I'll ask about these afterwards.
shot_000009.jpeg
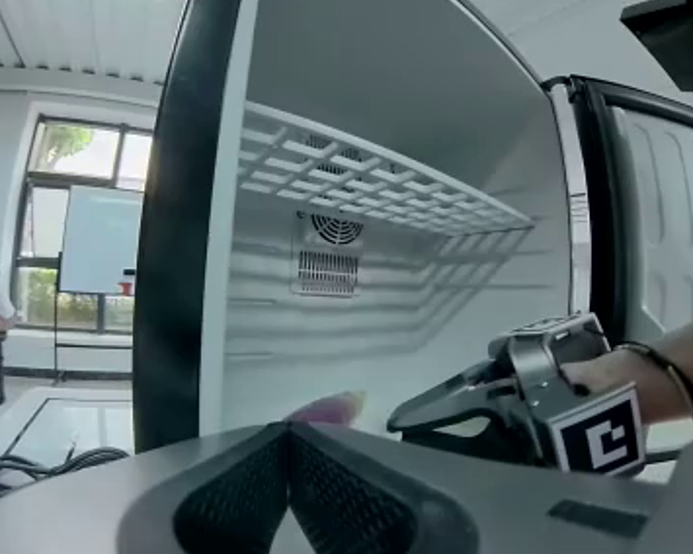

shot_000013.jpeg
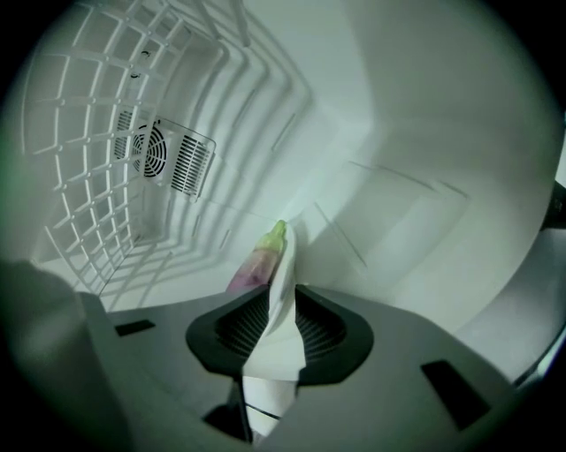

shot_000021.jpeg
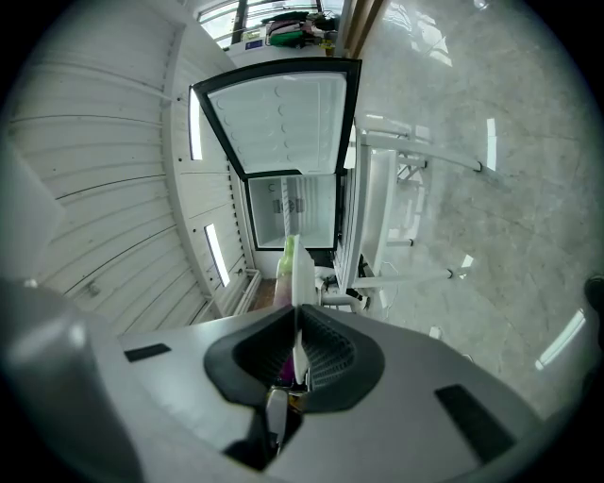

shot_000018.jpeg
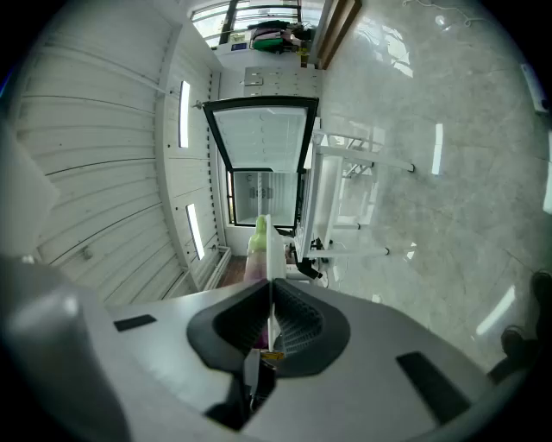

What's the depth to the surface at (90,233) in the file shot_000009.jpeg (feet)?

6.1 ft

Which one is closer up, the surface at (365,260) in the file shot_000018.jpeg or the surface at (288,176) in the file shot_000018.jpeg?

the surface at (288,176) in the file shot_000018.jpeg

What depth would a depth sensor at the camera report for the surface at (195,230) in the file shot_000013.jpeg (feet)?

0.8 ft

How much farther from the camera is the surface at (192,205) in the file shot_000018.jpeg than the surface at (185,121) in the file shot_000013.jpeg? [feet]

7.0 ft

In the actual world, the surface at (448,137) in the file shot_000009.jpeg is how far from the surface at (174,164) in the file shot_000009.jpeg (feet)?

1.4 ft

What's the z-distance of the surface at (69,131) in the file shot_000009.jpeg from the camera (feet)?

6.8 ft

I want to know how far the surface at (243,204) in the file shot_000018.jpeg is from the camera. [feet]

3.4 ft

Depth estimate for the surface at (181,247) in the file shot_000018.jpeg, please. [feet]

7.2 ft

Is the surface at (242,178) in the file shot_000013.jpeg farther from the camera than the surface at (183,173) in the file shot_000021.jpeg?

no

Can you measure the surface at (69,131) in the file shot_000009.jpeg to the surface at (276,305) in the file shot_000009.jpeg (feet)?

11.9 ft

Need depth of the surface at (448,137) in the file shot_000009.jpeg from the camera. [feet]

1.4 ft

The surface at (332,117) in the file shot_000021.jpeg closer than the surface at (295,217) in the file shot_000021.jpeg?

yes

